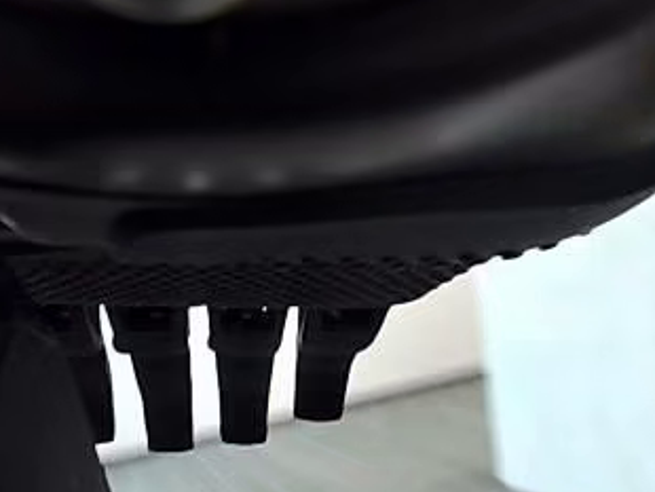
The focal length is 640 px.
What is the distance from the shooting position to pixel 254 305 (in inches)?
3.27

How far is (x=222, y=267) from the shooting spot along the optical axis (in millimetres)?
72

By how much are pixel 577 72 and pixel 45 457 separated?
0.197 ft

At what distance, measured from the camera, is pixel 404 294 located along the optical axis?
0.294 feet

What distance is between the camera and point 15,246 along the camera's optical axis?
0.058m

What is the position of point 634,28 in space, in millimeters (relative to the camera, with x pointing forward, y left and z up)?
(63, -25, 18)

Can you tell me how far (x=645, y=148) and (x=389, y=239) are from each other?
0.084 feet

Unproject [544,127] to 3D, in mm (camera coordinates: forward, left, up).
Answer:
(65, -19, 10)

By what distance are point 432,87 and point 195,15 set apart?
0.069ft

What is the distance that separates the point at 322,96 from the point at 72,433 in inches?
1.62

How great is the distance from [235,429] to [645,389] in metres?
1.226

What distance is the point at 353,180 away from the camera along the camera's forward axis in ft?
0.204

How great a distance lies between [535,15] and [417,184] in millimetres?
16

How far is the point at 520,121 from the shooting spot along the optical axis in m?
0.064

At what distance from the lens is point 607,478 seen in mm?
1220

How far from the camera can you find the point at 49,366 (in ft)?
0.201

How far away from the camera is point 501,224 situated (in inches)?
2.78

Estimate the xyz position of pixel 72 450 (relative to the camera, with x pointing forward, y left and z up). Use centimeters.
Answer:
(6.2, 2.6, -2.1)
